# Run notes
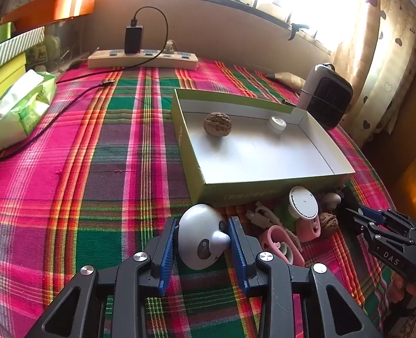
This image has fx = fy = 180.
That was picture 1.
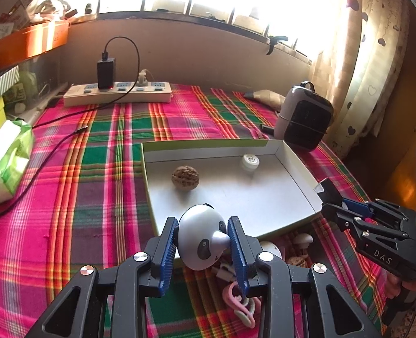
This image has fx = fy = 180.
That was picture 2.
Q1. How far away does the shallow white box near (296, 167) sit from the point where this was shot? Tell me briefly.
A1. Roughly 28.4 cm from the viewpoint.

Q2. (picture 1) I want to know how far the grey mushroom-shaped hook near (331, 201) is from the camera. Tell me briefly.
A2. Approximately 17.5 cm.

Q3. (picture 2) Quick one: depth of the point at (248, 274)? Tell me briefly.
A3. 6.8 cm, roughly.

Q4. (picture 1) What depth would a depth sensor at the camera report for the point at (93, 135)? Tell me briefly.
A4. It's about 17.3 cm away.

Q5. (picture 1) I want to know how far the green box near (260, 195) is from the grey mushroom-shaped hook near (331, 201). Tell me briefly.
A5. 10.4 cm

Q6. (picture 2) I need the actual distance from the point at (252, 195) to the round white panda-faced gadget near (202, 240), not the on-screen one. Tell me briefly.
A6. About 15.4 cm.

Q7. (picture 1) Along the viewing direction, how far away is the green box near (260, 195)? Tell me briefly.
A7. The depth is 14.9 cm.

